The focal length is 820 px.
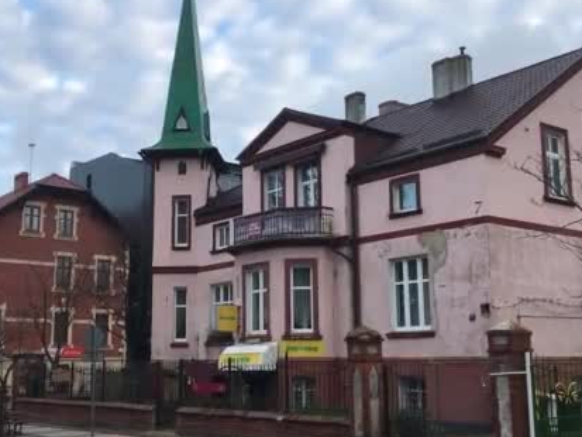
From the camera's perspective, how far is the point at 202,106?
3843 centimetres

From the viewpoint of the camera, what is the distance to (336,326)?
86.3 feet

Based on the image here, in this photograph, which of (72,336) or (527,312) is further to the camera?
(72,336)

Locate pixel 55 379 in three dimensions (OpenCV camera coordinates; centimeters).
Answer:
(-909, 623, 3156)

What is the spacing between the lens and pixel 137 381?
26.2m

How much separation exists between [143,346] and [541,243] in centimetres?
2981

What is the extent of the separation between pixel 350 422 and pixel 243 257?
1166 centimetres

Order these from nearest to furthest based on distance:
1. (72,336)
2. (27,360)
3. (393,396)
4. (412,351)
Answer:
1. (393,396)
2. (412,351)
3. (27,360)
4. (72,336)

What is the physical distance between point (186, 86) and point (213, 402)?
20.0 metres

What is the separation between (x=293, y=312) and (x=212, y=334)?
617 cm

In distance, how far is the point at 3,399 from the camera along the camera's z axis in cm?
2329

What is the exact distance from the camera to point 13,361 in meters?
30.1

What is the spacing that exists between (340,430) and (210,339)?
14488 millimetres

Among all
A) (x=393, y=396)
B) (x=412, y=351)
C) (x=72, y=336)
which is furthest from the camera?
(x=72, y=336)

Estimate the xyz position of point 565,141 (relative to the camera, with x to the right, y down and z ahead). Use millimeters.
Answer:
(8341, -2335, 25239)

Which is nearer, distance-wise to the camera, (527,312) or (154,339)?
(527,312)

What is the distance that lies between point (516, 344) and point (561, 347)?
10.2 metres

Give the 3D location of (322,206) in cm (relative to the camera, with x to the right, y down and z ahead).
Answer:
(101, -39, 2692)

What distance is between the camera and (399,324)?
24.7 m

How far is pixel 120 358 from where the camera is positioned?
49817 millimetres

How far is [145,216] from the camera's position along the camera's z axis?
52.1 metres

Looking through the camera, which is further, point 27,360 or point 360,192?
point 27,360

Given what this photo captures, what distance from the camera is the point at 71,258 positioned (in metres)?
50.2
